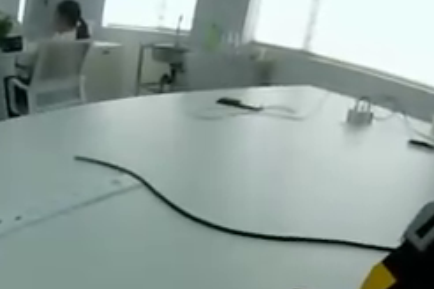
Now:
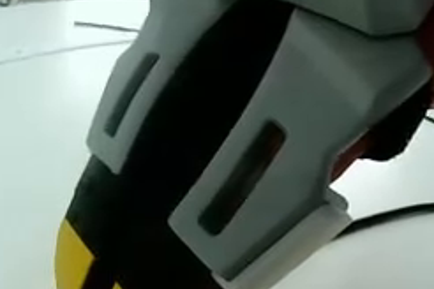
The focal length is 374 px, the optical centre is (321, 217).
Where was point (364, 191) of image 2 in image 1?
out of view
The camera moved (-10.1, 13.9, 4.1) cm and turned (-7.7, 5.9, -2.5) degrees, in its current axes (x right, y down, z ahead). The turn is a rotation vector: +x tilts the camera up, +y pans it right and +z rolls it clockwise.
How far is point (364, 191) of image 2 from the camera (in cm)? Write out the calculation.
In image 1: out of view, so can't triangulate
Depth by eye ≈ 28.5 cm
